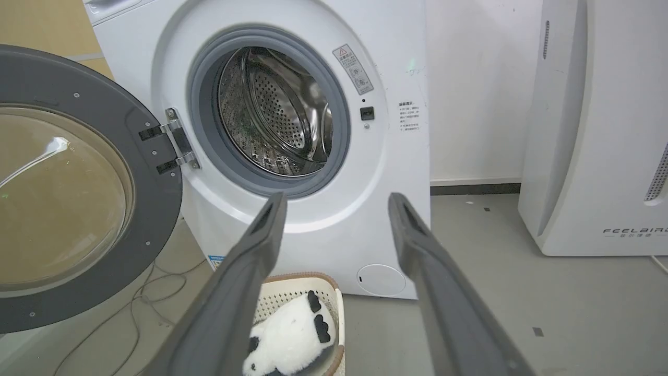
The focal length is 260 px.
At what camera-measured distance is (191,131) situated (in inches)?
21.64

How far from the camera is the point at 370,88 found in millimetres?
414

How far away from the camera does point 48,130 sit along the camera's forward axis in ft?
1.185

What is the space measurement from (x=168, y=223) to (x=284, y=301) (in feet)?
1.033

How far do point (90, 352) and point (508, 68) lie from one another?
1461 mm

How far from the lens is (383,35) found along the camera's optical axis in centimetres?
35.8

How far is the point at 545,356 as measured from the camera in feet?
1.562

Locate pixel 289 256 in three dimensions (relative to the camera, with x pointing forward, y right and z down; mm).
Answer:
(635, -106, 175)

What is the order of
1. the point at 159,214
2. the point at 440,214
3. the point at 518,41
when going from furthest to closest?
the point at 440,214, the point at 518,41, the point at 159,214

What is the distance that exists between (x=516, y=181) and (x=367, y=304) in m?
0.702

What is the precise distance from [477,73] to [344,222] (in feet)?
2.132

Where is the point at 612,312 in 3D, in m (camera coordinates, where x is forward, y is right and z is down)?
(0.511, 0.600, 0.273)

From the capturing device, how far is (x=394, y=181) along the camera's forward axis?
46.5cm

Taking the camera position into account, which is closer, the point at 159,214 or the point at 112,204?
the point at 112,204

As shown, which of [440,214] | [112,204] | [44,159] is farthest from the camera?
[440,214]

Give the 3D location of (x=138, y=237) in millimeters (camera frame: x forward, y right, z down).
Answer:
(515, -395, 106)

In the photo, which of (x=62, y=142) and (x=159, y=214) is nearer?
(x=62, y=142)

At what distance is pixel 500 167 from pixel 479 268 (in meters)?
0.407

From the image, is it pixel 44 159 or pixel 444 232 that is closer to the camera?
pixel 44 159

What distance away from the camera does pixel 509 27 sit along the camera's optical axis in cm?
71.3

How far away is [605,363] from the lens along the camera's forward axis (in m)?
0.438

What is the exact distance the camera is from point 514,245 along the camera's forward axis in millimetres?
733

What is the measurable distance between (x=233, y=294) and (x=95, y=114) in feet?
1.809
